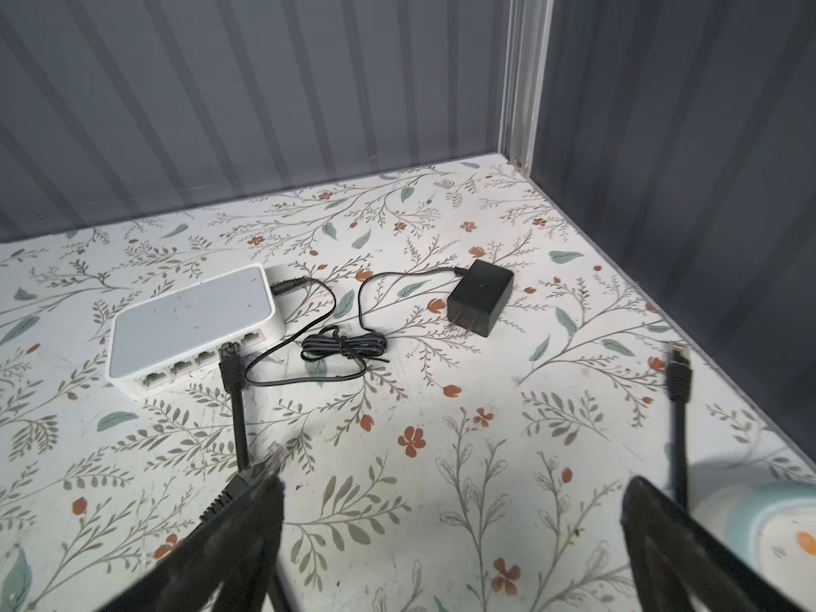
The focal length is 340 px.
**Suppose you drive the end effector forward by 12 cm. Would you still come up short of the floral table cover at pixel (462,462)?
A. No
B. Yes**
A

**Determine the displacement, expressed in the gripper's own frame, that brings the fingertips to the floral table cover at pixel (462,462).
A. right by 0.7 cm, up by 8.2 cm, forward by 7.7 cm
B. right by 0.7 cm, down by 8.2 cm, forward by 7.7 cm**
B

